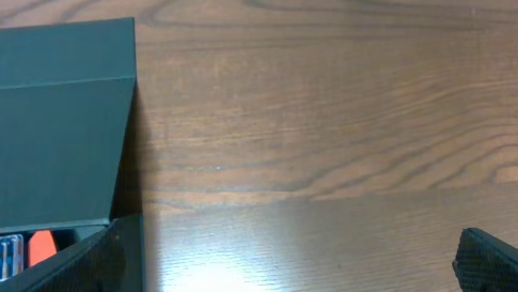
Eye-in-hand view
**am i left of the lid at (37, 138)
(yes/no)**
no

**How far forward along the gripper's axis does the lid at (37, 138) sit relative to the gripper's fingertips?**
275 mm

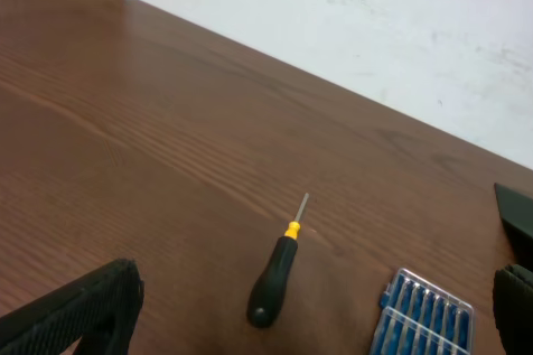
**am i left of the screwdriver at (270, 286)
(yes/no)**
no

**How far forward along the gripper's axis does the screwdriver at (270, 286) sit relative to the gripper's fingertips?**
120 mm

